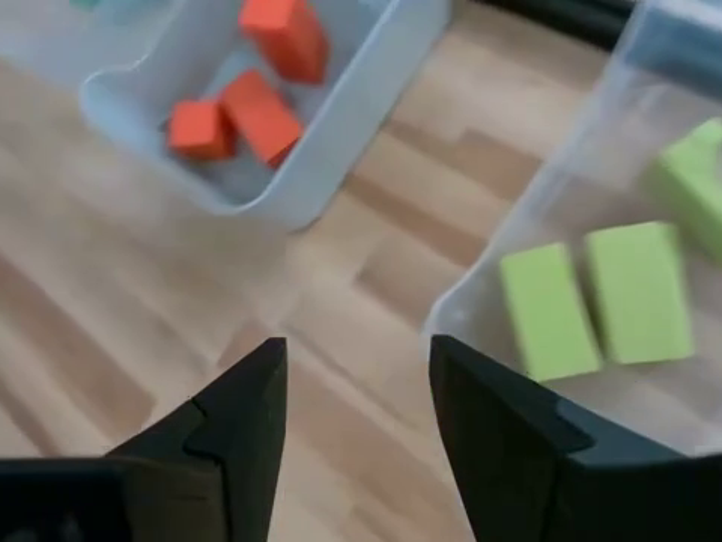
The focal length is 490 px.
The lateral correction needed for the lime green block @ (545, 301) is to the right.
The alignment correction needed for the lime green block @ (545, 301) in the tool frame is 95 mm to the right and 37 mm down.
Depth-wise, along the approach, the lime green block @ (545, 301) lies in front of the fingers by 112 mm.
